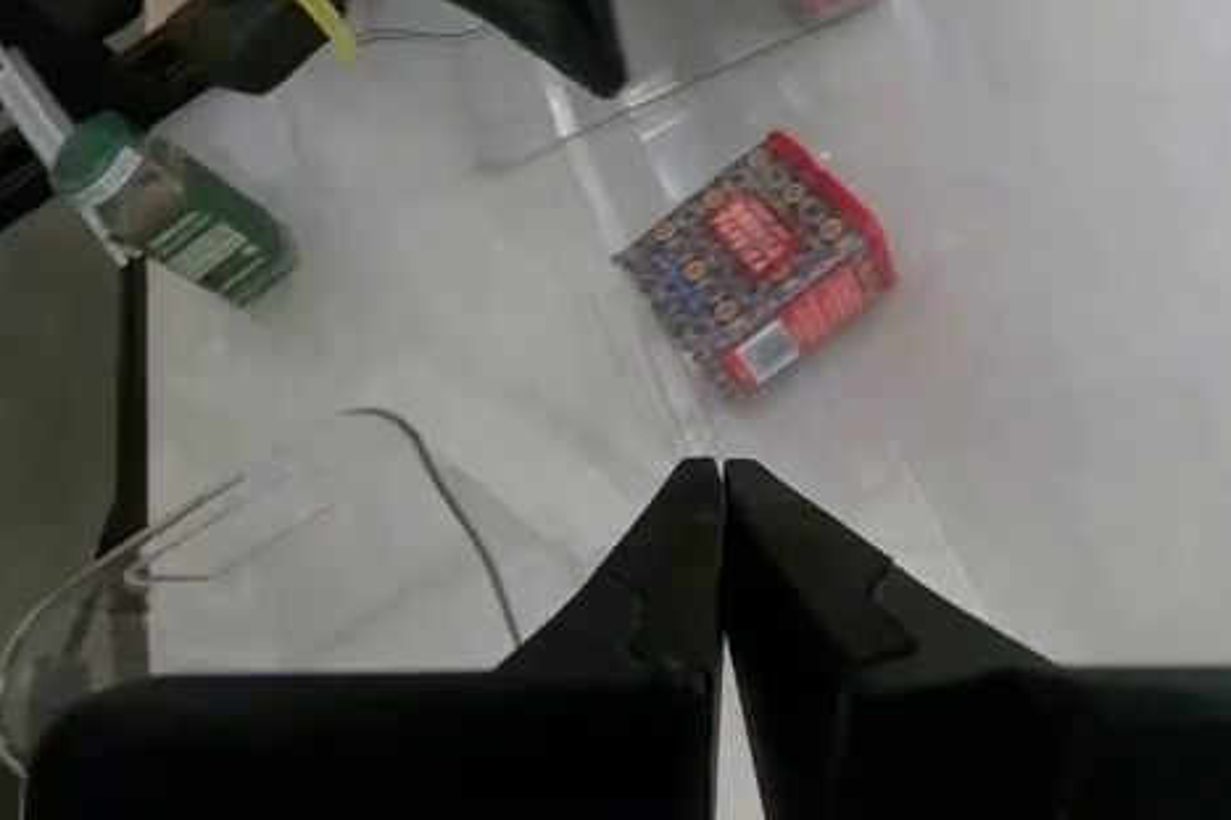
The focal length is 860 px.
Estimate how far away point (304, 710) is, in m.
0.035
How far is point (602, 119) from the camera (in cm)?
41.9
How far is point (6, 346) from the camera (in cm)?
210.2
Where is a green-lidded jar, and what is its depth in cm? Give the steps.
Pixel: (164, 204)
Edge pixels: (147, 251), (203, 167)
Span in pixels = sqrt((203 - 147)^2 + (251 - 167)^2) = 101 px
Actual span: about 4.8 cm
Depth = focal length * actual span / span in pixels = 860 * 4.8 / 101 = 40.9 cm
